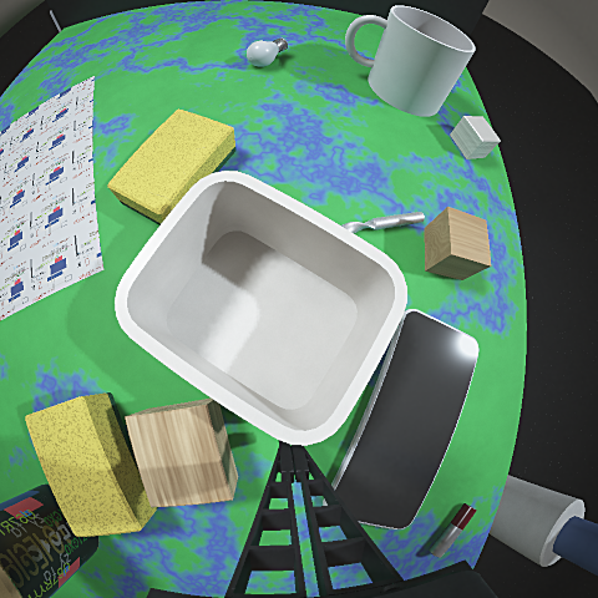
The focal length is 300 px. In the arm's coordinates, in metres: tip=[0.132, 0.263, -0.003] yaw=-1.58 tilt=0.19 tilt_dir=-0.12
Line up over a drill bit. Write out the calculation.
Drill bit: at (386, 222)
Going straight down, the gripper lands at: (286, 433)
Error right in the picture: about 0.081 m
Error up in the picture: about 0.148 m
Picture right, in the arm's axes = (cos(yaw), sin(yaw)) = (cos(-1.58), sin(-1.58)) = (-0.009, -1.000)
Picture up, in the arm's axes = (-sin(yaw), cos(yaw)) = (1.000, -0.009)
Move = error right * picture right + error up * picture up = 0.081 * (-0.009, -1.000) + 0.148 * (1.000, -0.009) = (0.147, -0.082) m
Goal = tip + move = (0.132, 0.263) + (0.147, -0.082) = (0.279, 0.181) m
Length of the move = sqrt(0.147^2 + (-0.082)^2) = 0.168 m
Lined up to begin with (within 0.02 m)? 0.168 >= 0.02, so no
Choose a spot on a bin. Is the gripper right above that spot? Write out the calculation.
Bin: at (263, 305)
Going straight down, the gripper lands at: (286, 433)
Error right in the picture: about -0.014 m
Error up in the picture: about 0.087 m
Picture right, in the arm's axes = (cos(yaw), sin(yaw)) = (cos(-1.58), sin(-1.58)) = (-0.009, -1.000)
Picture up, in the arm's axes = (-sin(yaw), cos(yaw)) = (1.000, -0.009)
Move = error right * picture right + error up * picture up = -0.014 * (-0.009, -1.000) + 0.087 * (1.000, -0.009) = (0.087, 0.013) m
Goal = tip + move = (0.132, 0.263) + (0.087, 0.013) = (0.219, 0.276) m
Length of the move = sqrt(0.087^2 + 0.013^2) = 0.088 m
Lined up (within 0.02 m)? 0.088 >= 0.02, so no
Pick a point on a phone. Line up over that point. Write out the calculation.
Phone: at (408, 421)
Going straight down, the gripper lands at: (286, 433)
Error right in the picture: about 0.084 m
Error up in the picture: about 0.002 m
Picture right, in the arm's axes = (cos(yaw), sin(yaw)) = (cos(-1.58), sin(-1.58)) = (-0.009, -1.000)
Picture up, in the arm's axes = (-sin(yaw), cos(yaw)) = (1.000, -0.009)
Move = error right * picture right + error up * picture up = 0.084 * (-0.009, -1.000) + 0.002 * (1.000, -0.009) = (0.001, -0.084) m
Goal = tip + move = (0.132, 0.263) + (0.001, -0.084) = (0.133, 0.179) m
Length of the move = sqrt(0.001^2 + (-0.084)^2) = 0.084 m
Lined up to begin with (within 0.02 m)? 0.084 >= 0.02, so no
